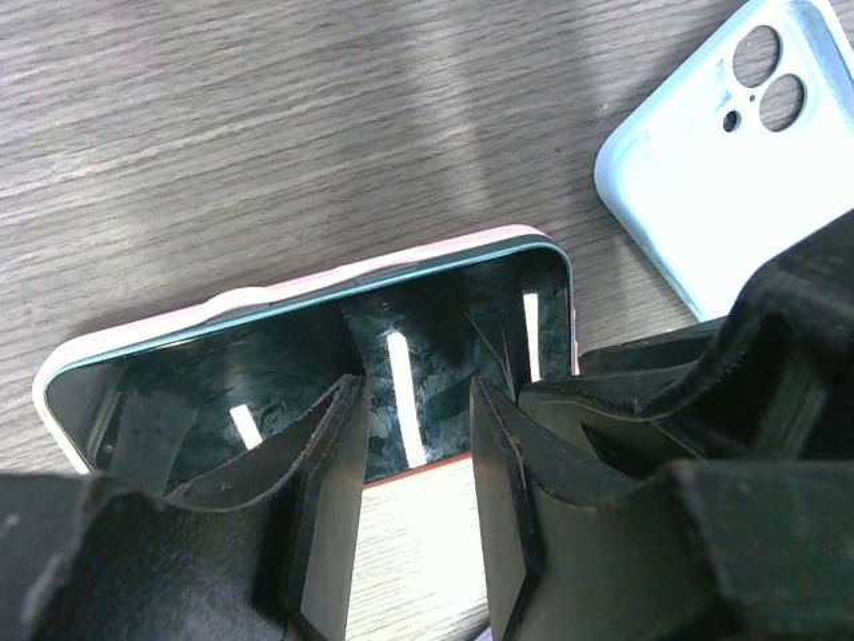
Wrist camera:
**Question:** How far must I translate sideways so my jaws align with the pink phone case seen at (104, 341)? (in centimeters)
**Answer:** 8 left

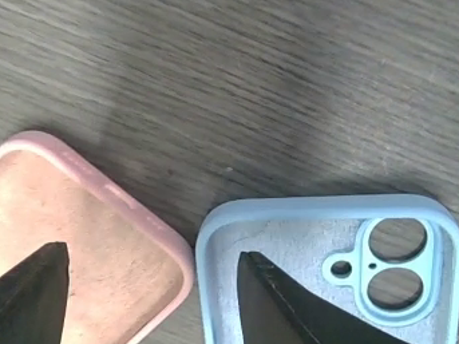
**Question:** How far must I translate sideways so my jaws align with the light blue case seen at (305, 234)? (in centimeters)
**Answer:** 5 right

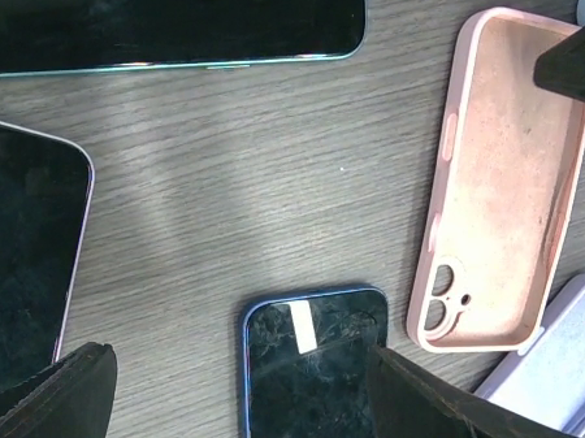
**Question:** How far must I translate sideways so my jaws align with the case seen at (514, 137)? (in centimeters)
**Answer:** 13 right

